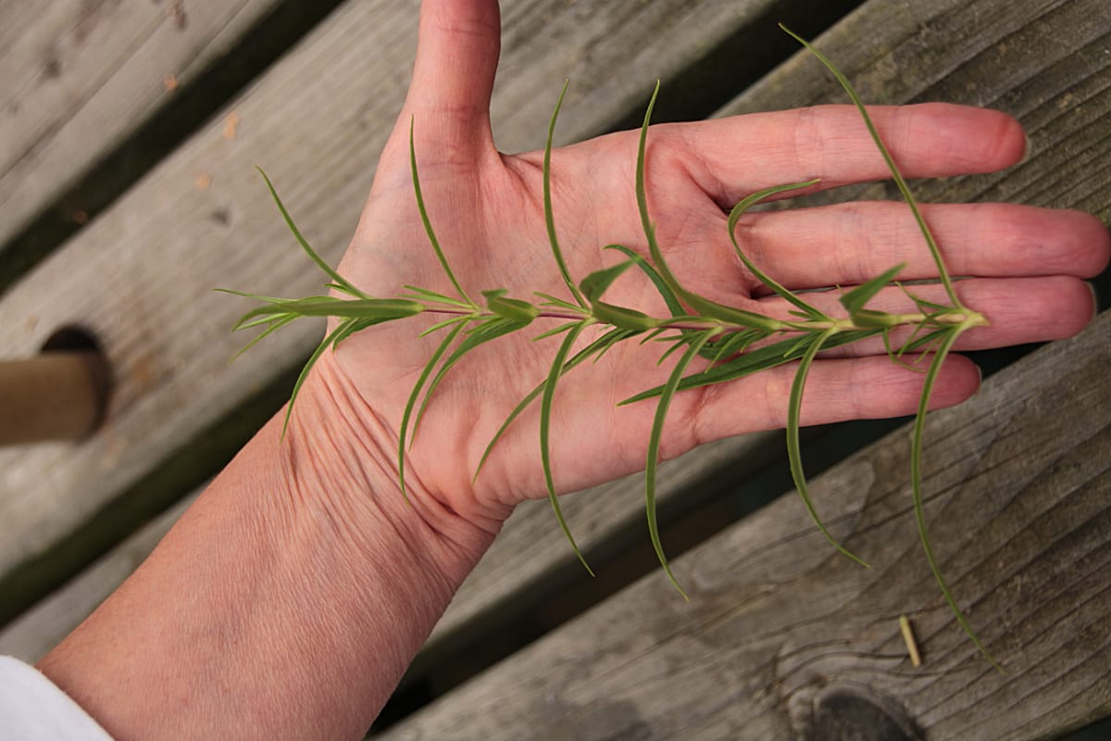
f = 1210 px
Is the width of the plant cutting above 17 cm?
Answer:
No.
